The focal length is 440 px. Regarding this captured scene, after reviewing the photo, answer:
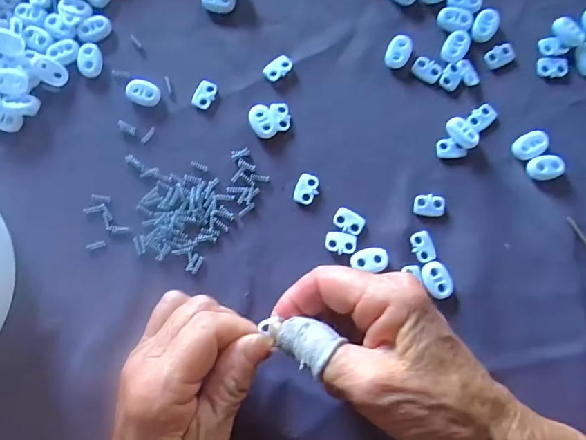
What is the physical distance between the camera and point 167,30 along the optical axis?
11.73 inches

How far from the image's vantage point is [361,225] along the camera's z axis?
0.909ft

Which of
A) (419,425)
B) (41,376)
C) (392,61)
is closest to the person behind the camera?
(419,425)

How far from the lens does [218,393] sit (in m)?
0.209

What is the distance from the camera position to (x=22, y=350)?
0.262 m

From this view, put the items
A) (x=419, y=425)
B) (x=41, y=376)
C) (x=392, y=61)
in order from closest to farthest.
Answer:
(x=419, y=425) < (x=41, y=376) < (x=392, y=61)

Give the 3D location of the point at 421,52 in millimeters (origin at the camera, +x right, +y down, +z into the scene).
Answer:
(85, -110, 294)

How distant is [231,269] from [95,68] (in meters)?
0.160

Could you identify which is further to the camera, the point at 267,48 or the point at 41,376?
the point at 267,48

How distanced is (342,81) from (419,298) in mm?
160

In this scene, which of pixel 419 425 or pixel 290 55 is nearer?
pixel 419 425

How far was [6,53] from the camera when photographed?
0.925ft

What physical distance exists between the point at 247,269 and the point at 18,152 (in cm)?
17.0

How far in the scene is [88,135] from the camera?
0.286 metres

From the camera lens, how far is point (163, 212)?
0.275 meters

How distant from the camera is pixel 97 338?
0.264m

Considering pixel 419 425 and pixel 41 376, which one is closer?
pixel 419 425

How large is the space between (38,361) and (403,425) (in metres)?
0.215

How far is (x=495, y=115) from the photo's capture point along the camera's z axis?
288 mm

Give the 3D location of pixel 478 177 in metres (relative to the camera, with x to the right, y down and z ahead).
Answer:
(0.118, -0.027, 0.284)

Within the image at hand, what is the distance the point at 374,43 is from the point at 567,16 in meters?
0.127

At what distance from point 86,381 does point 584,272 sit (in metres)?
0.309

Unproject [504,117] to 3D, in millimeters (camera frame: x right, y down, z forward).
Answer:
(137, -66, 290)
